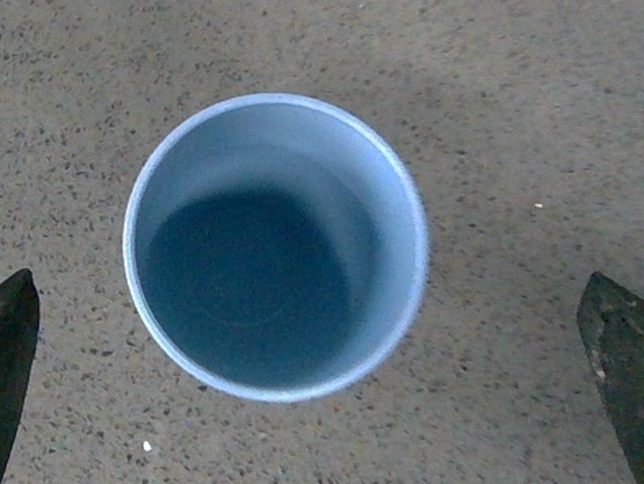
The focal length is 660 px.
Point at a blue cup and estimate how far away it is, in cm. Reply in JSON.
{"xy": [275, 231], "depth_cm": 26.9}
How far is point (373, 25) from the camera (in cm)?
30.2
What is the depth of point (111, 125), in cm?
27.8
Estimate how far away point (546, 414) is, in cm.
26.0
